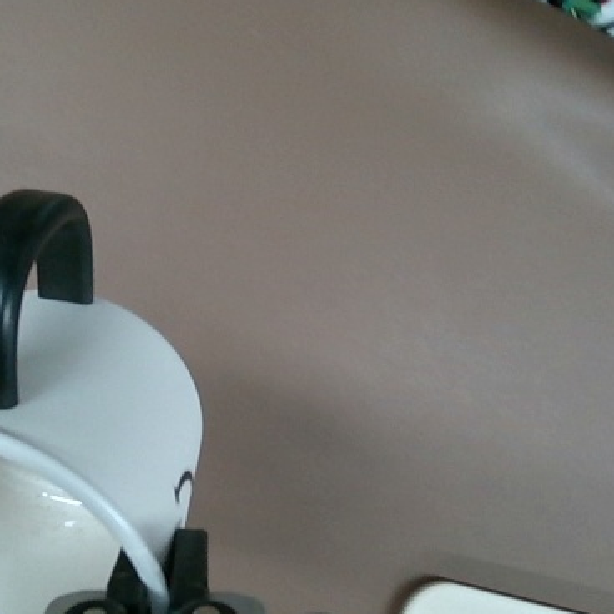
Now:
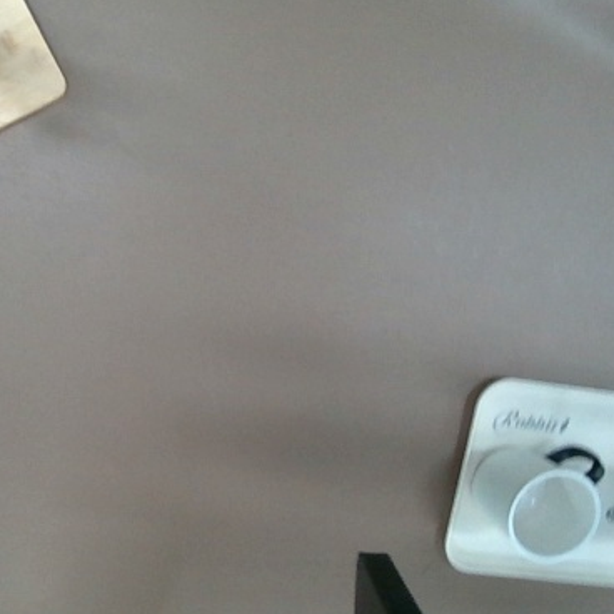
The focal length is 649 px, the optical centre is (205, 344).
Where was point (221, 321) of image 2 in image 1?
hidden
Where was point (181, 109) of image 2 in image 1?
[53, 176]
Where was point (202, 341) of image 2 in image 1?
hidden
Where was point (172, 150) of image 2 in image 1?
hidden
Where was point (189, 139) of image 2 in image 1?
hidden
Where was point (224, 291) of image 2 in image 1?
hidden
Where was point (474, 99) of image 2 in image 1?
[436, 220]
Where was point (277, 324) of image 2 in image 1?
hidden
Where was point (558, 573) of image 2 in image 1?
out of view
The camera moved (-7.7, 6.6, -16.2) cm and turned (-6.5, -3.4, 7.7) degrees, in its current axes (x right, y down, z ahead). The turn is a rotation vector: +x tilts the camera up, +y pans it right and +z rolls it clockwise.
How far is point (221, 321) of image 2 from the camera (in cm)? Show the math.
In image 1: hidden, so can't triangulate
Estimated depth ≈ 65.5 cm
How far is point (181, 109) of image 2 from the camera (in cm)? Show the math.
In image 1: (53, 176)
Lens distortion: small
Corrected for the turn = (53, 176) rotated by (6.5, 3.4, -7.7) degrees = (62, 118)
Shift in x = 62 - 181 = -119 px
Pixels from centre = 62 - 205 = -143 px
Depth = (focal length × move right - pixels from centre × move ahead) / shift = (649 × (-7.7) - (-143) × (-16.2)) / (-119) = (-4997.3 - 2316.6) / (-119) = -7313.9 / (-119) = 61.5 cm
